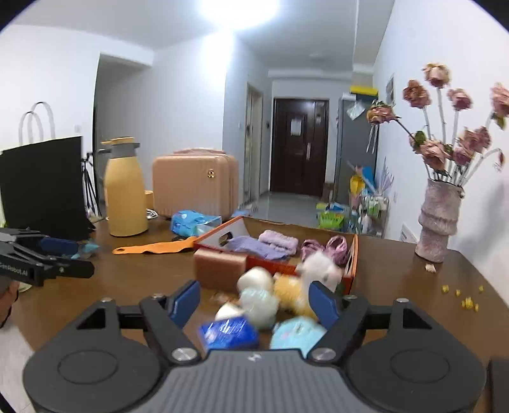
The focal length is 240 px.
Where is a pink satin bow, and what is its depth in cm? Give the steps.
Location: (334, 250)
Edges: (301, 246), (346, 251)
Span in pixels = √((346 - 301)² + (251 - 246)²) = 45 px
Real span ≈ 10.9 cm
Depth = focal length · real span / span in pixels = 240 · 10.9 / 45 = 58.1 cm
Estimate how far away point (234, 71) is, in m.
2.75
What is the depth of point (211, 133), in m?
2.84
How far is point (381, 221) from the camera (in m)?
1.98
